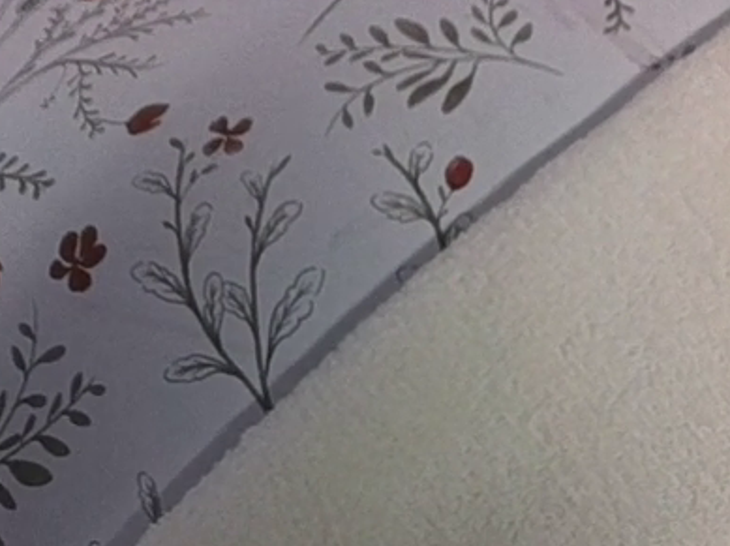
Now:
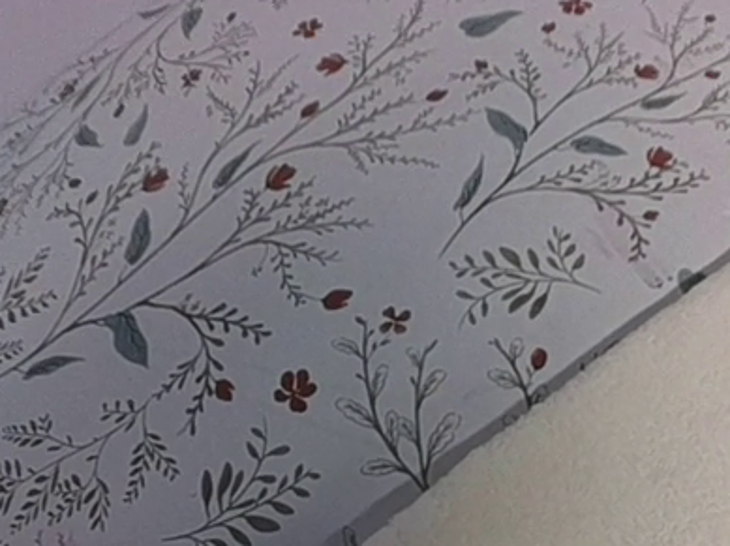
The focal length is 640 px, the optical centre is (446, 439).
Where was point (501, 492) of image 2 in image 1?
[391, 398]
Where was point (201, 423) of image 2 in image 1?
out of view
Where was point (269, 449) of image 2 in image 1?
[39, 354]
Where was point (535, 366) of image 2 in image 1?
[453, 185]
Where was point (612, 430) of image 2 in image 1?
[594, 283]
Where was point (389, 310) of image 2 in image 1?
[219, 122]
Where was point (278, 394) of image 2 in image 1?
[55, 269]
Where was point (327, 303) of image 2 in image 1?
[133, 125]
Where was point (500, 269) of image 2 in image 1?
[395, 47]
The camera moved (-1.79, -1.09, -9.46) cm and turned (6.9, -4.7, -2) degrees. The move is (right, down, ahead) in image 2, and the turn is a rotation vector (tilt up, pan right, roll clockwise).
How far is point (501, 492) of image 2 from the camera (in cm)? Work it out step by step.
Match in image 1: (391, 398)
Lens distortion: small
Without the rotation = (391, 398) rotated by (-6.9, 4.7, 2) degrees = (444, 474)
Disparity in x = 444 - 501 = -57 px
Pixels from centre = 444 - 446 = -2 px
Depth = (focal length * move right - pixels from centre * move ahead) / disparity = (640 * (-1.79) - (-2) * (-9.46)) / (-57) = (-1145.6 - 18.92) / (-57) = -1164.52 / (-57) = 20.4 cm
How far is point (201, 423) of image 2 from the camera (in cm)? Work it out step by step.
Match in image 1: out of view, so can't triangulate
Estimated depth: about 24.0 cm
